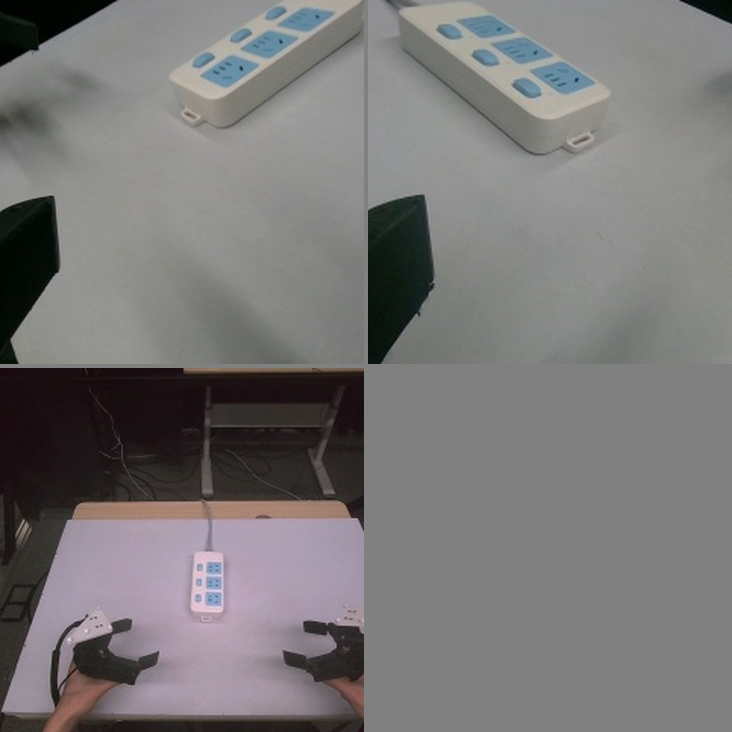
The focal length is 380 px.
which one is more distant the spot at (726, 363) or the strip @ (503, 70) the strip @ (503, 70)
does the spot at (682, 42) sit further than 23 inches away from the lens nope
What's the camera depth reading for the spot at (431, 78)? approx. 11.0 inches
